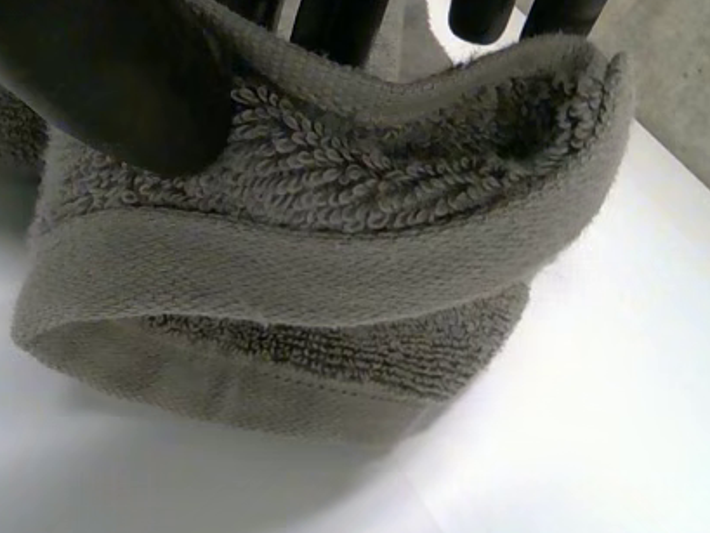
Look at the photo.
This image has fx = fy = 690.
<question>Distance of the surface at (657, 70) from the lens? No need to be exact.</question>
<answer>65 centimetres</answer>
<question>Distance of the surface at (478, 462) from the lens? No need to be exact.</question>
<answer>25 centimetres</answer>
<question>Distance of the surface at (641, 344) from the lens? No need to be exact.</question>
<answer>37 centimetres</answer>
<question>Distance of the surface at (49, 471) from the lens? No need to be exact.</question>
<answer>16 centimetres</answer>
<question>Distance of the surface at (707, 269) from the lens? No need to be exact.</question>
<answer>50 centimetres</answer>
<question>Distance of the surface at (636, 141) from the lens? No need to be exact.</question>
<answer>62 centimetres</answer>
